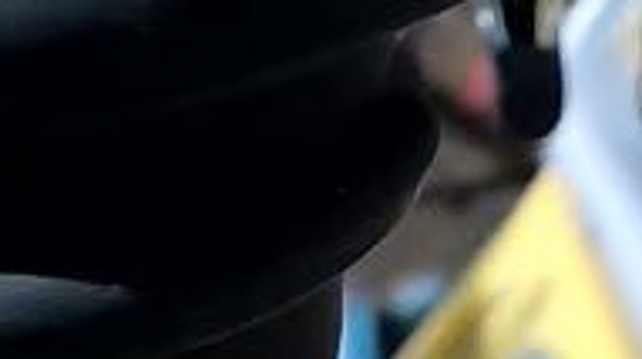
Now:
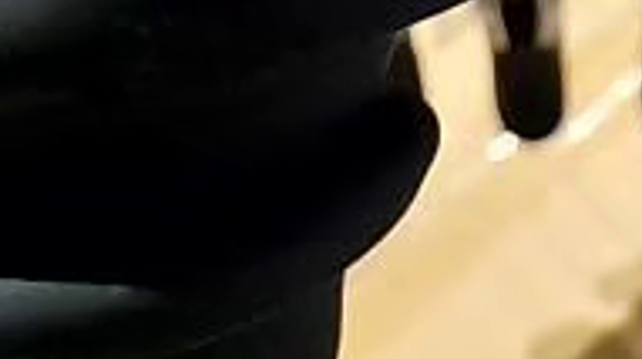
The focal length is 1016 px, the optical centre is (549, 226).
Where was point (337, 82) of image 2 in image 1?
on the gripper
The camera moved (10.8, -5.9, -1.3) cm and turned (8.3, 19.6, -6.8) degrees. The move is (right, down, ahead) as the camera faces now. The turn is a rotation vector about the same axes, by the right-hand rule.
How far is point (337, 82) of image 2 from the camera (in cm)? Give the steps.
Match in image 1: it moves with the camera, so can't triangulate
Estimated depth ≈ 6.3 cm
